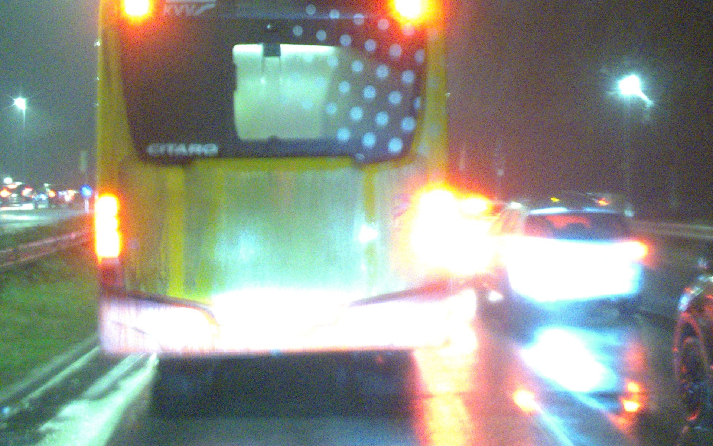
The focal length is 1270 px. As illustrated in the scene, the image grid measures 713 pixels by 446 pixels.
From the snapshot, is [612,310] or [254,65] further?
[612,310]

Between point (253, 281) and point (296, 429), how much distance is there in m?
1.04

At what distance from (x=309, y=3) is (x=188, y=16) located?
839 mm

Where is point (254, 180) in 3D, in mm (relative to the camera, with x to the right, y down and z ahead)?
(-681, -259, 8721)

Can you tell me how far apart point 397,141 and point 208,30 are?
4.94 feet

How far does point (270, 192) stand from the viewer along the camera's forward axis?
8.72m

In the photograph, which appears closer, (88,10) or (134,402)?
(88,10)

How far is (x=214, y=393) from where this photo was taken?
33.8ft

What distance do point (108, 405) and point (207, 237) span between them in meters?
1.58

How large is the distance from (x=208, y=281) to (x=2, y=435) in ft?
5.50

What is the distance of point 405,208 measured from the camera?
28.8 feet

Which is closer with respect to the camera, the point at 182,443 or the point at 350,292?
the point at 182,443

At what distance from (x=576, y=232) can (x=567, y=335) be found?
124cm

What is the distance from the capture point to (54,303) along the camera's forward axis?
631 inches

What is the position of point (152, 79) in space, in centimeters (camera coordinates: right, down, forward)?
(-138, -94, 870)

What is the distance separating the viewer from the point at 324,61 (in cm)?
876

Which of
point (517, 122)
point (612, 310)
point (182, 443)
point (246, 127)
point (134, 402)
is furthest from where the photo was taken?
point (517, 122)

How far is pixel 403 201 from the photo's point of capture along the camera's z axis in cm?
879

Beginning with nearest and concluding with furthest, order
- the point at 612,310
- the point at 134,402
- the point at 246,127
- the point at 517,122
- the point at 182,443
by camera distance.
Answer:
1. the point at 182,443
2. the point at 246,127
3. the point at 134,402
4. the point at 612,310
5. the point at 517,122

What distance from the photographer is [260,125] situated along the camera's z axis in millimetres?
8746

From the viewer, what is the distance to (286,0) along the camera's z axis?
881 cm

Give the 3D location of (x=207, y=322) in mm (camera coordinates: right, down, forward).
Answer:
(-1007, 709, 8751)

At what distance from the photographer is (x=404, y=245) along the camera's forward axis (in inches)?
346
